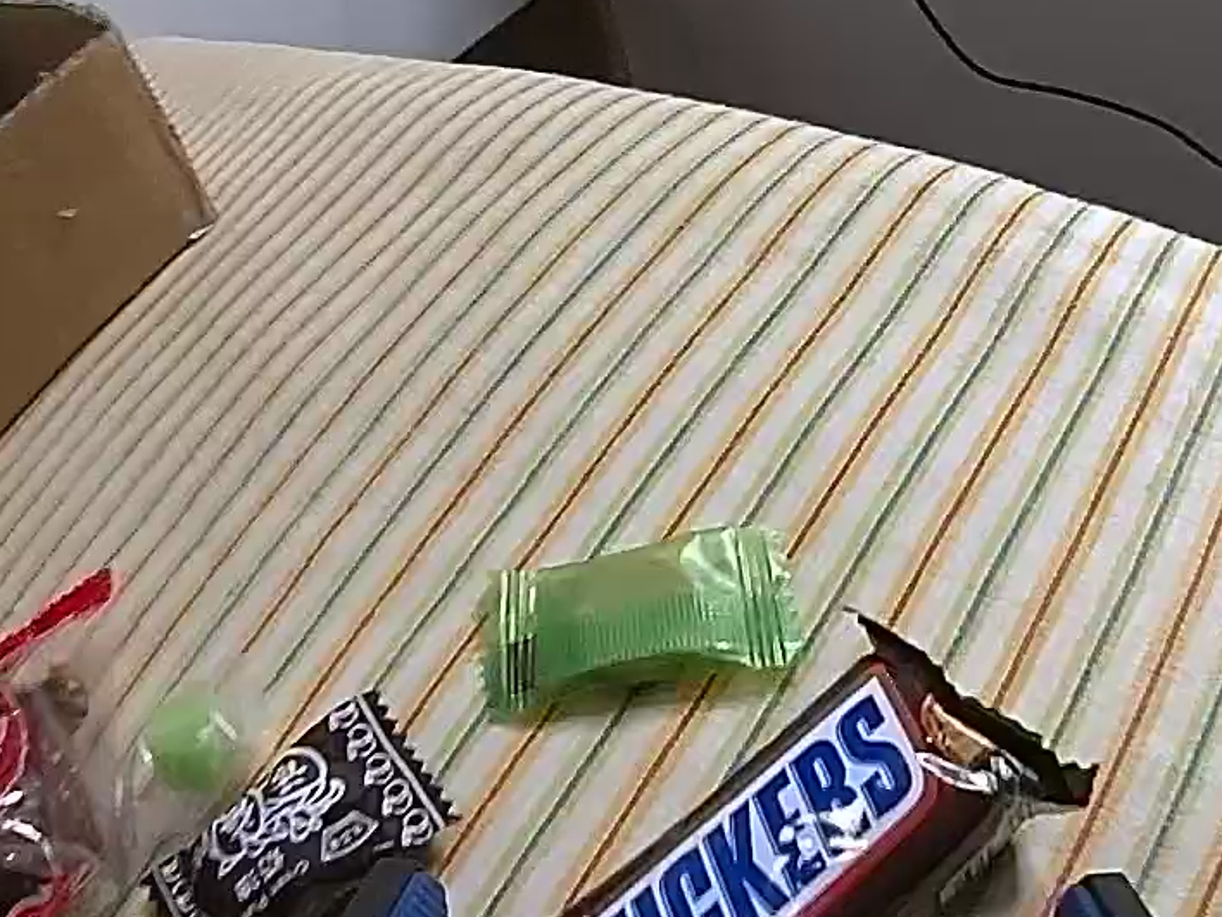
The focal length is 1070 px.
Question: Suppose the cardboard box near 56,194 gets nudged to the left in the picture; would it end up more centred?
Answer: No

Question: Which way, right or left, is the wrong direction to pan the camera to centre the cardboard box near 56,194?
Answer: Right

